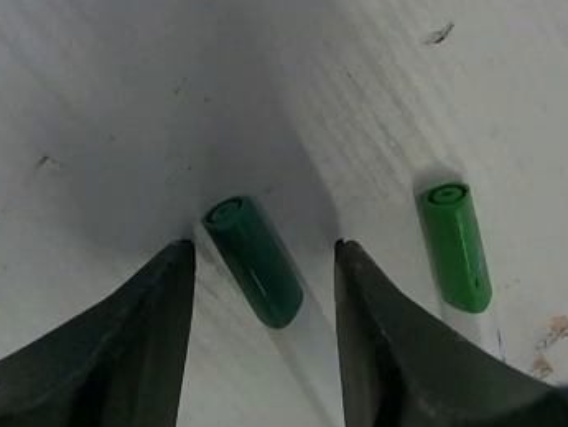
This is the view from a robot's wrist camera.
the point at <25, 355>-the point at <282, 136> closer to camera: The point at <25, 355>.
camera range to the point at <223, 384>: 17.3 centimeters.
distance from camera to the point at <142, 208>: 14.7 centimeters.
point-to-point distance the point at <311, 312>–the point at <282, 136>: 4.8 centimeters.
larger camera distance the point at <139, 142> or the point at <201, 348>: The point at <201, 348>.
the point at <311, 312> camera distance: 16.5 centimeters.
